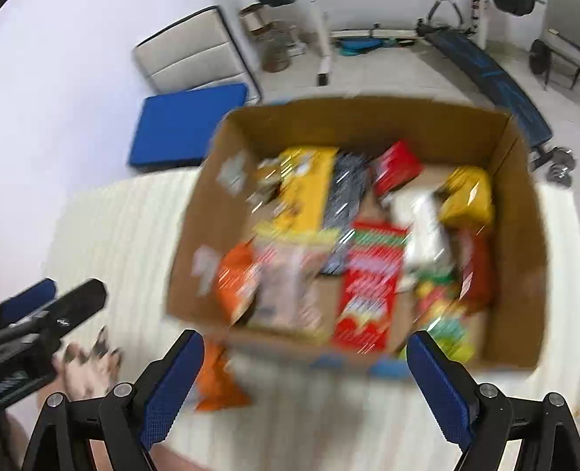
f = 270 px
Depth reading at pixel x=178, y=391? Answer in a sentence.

The range from the camera to pixel x=178, y=391 is 8.2cm.

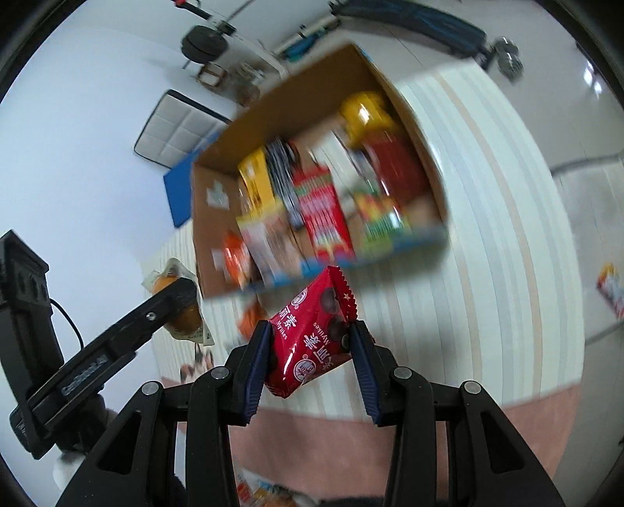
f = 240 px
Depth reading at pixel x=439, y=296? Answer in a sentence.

The range from the camera to pixel x=439, y=296 is 25.0cm.

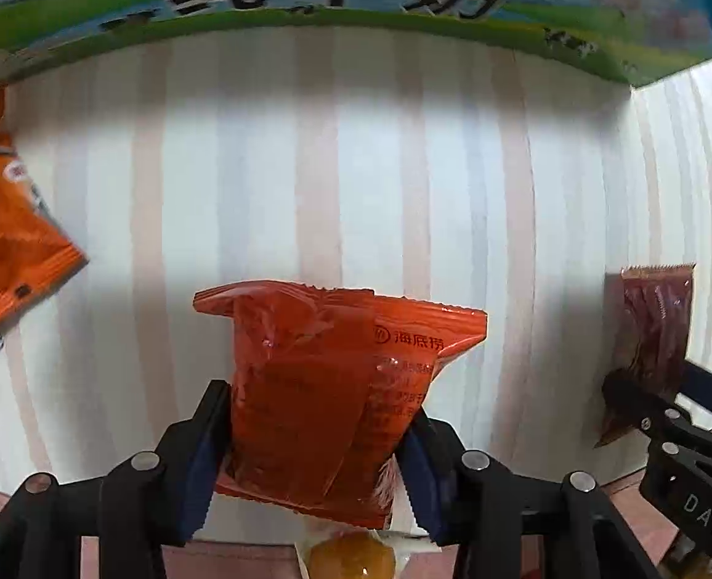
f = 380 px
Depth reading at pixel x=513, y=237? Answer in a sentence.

The range from the camera to pixel x=513, y=237 is 13.7cm.

